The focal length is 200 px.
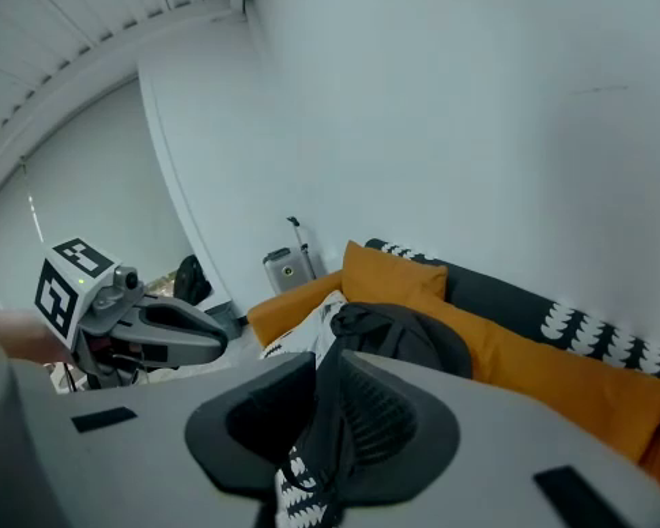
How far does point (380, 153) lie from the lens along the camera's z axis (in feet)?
2.277

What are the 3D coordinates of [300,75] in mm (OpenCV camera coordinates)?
(-161, -1084, 918)

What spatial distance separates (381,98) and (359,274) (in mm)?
627

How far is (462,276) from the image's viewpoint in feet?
1.666

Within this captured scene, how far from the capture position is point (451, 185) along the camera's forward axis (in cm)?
48.6

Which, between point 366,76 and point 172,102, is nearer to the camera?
point 366,76

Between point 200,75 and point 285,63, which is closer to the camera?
point 285,63

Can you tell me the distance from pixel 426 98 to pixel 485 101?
0.171 meters

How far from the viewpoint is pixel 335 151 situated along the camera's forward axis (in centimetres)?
97.4

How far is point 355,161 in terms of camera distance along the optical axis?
857 millimetres

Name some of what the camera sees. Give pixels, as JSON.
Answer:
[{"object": "backpack", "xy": [407, 332]}]

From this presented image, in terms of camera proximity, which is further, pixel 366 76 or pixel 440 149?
pixel 366 76

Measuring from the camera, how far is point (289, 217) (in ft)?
5.760

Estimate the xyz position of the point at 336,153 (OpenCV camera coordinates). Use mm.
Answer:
(39, -563, 967)

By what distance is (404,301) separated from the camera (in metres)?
0.510

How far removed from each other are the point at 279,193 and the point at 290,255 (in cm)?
54.0

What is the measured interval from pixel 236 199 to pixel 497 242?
1.731 meters

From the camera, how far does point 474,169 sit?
402 millimetres
